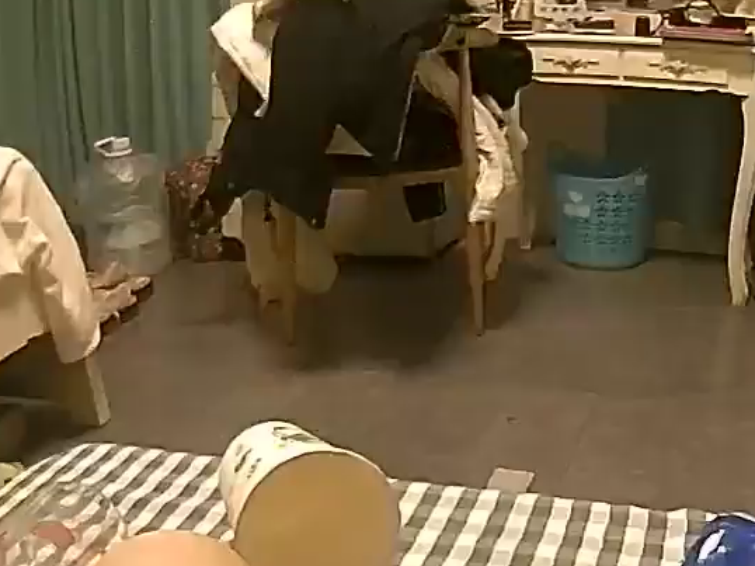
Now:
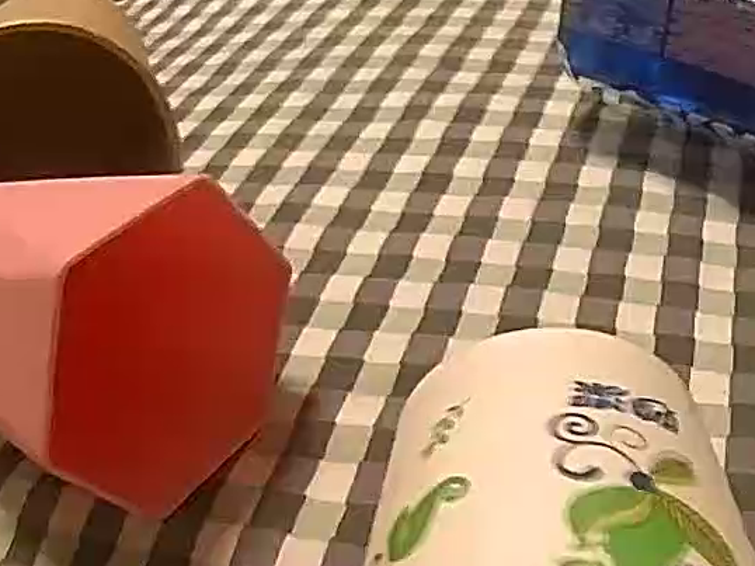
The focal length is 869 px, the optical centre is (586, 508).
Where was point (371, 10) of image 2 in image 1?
[458, 537]
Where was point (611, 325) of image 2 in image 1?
out of view
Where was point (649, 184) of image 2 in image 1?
out of view
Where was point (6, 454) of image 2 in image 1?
out of view
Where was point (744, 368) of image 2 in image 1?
out of view
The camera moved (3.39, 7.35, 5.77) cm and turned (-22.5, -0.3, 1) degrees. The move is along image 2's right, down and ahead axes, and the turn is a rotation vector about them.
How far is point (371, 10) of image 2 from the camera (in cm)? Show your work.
In image 1: (458, 537)
Lens distortion: too large to triangulate
Depth ≈ 32.4 cm
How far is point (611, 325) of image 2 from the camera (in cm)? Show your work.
In image 1: out of view, so can't triangulate
Depth ≈ 20.8 cm
